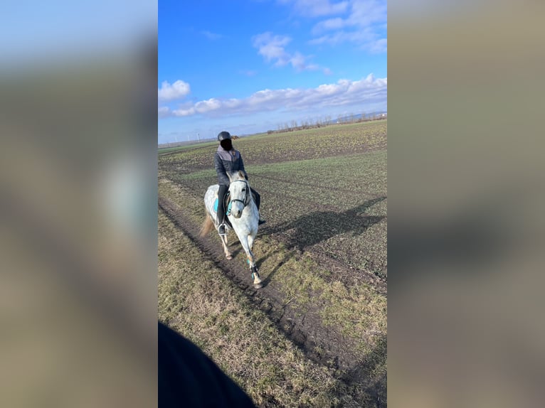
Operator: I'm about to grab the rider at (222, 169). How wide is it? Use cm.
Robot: 42.4 centimeters
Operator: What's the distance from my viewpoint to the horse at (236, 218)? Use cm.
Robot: 470.9 centimeters
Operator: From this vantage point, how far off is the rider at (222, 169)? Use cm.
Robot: 491.3 centimeters
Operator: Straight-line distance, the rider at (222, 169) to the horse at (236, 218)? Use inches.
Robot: 30.6 inches
